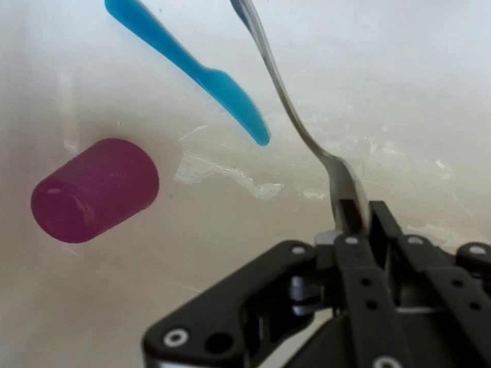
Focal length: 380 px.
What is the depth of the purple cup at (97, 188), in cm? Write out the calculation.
Actual size ≈ 10.4 cm
Edges: (38, 223), (150, 158)
Size in the image = √((150 - 38)² + (223 - 158)²) = 129 px
Distance = focal length · actual size / size in the image = 380 · 10.4 / 129 = 30.6 cm
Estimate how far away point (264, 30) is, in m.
0.302
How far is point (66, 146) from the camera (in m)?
0.353
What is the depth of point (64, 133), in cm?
34.8
